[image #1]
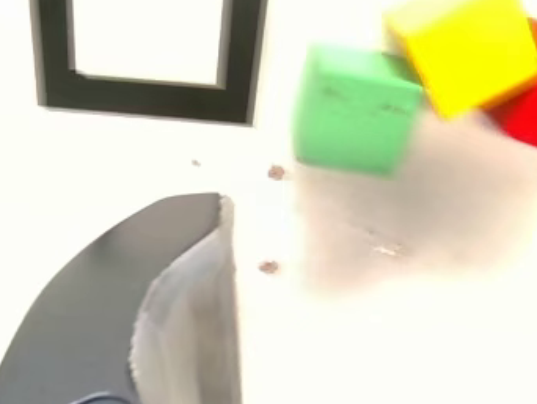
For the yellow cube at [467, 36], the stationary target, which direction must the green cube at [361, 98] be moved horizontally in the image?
right
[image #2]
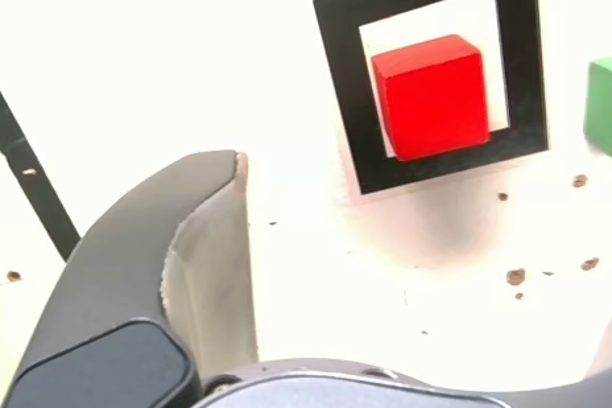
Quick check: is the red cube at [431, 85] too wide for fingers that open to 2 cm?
Yes.
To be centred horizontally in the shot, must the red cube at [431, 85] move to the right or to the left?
left
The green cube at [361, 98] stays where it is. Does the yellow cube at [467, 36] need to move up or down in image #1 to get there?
down
